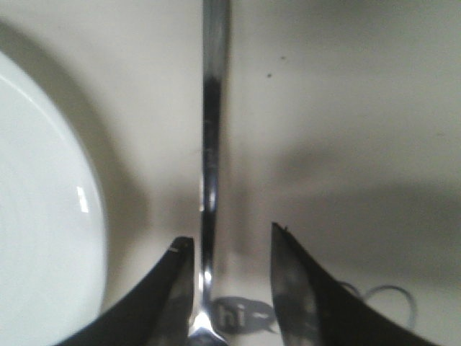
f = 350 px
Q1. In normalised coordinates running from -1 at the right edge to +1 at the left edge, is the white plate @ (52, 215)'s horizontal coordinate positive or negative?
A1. Positive.

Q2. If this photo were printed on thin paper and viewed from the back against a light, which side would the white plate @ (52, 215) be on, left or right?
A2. Right.

